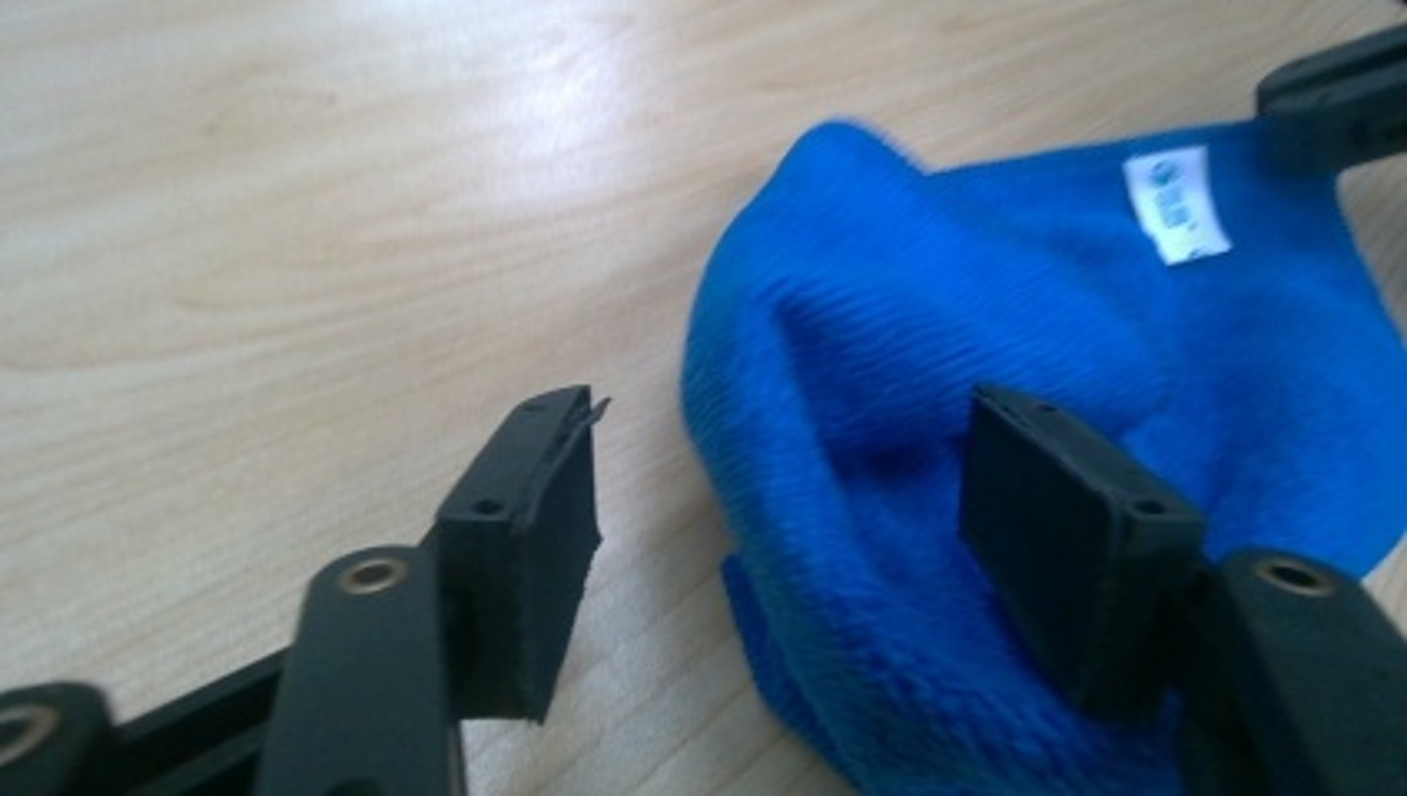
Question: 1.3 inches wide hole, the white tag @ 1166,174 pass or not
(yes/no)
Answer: Yes.

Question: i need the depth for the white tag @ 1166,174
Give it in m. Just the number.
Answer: 0.211

